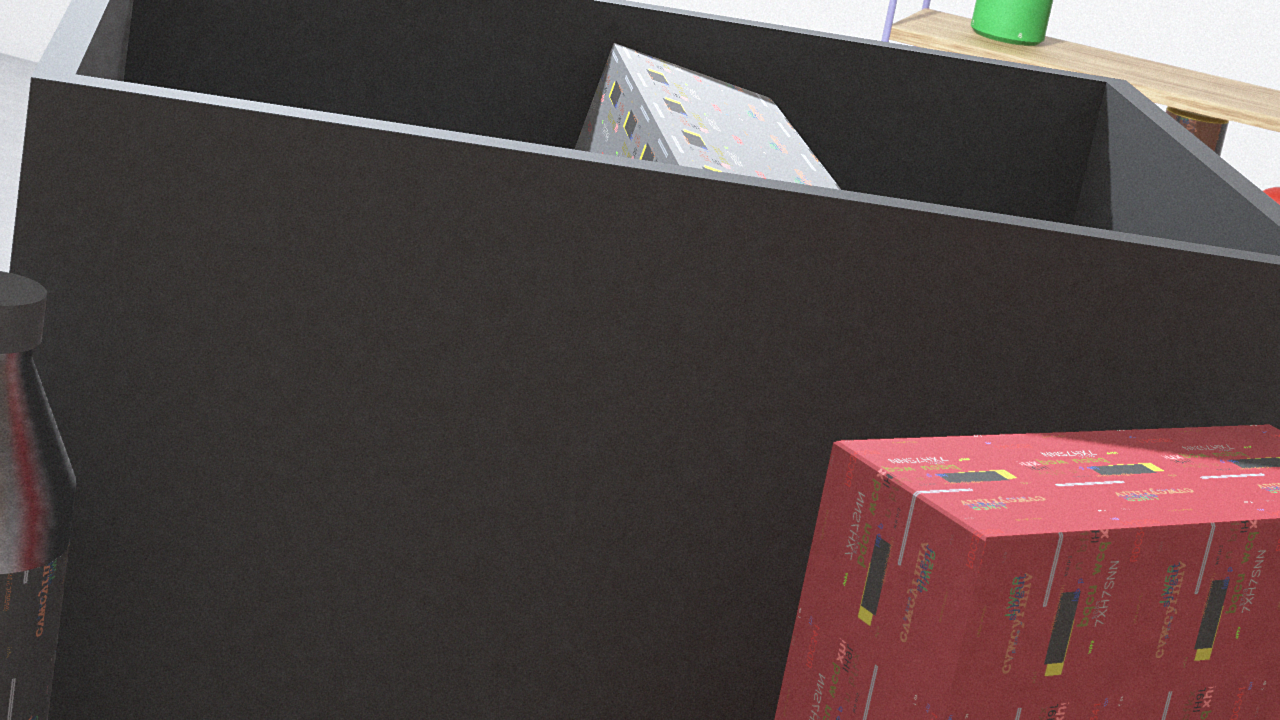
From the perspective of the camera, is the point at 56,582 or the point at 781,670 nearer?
the point at 56,582

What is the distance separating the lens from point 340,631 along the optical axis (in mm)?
774

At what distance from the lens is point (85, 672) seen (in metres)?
0.771

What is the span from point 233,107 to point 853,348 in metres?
0.186

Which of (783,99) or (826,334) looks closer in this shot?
(826,334)

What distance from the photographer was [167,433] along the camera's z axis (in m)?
0.750

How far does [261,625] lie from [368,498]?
0.163 ft

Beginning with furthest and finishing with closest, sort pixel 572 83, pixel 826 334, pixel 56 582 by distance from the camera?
pixel 572 83 → pixel 826 334 → pixel 56 582

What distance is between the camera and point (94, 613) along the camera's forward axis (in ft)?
2.510

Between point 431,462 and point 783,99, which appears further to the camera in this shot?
point 783,99

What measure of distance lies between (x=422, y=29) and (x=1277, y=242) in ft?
1.069

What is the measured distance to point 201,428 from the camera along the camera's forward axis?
2.463ft

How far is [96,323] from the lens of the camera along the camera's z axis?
738 mm

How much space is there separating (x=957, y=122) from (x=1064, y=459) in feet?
1.081

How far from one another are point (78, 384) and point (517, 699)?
158 millimetres

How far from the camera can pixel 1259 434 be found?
748mm

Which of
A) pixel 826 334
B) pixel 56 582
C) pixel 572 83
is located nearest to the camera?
pixel 56 582

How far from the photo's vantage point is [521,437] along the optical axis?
0.761 meters

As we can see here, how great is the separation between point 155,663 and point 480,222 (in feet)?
0.527

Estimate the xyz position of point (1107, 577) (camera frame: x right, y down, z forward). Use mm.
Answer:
(114, 53, 654)

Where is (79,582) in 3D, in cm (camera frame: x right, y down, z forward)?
(-15.9, 6.3, 76.2)

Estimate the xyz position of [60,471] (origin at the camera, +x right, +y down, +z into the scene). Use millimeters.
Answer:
(-152, 29, 704)

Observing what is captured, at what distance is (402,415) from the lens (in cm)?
75.5
